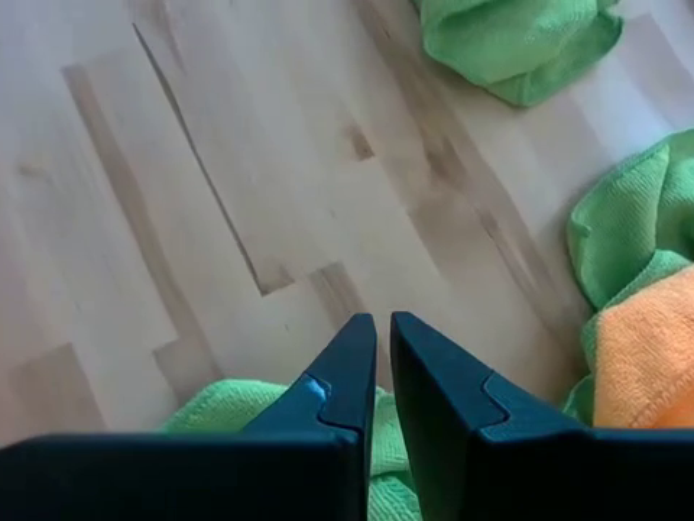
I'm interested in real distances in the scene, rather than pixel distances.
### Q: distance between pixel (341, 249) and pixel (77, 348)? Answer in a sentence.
It comes to 13.3 centimetres.

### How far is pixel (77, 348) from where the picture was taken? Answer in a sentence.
It's about 21.5 centimetres away.

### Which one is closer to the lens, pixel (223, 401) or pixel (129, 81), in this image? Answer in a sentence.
Pixel (223, 401) is the nearer one.

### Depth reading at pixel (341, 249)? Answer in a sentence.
I'd estimate 24.3 centimetres.

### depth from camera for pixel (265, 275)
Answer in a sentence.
I'd say 23.4 centimetres.

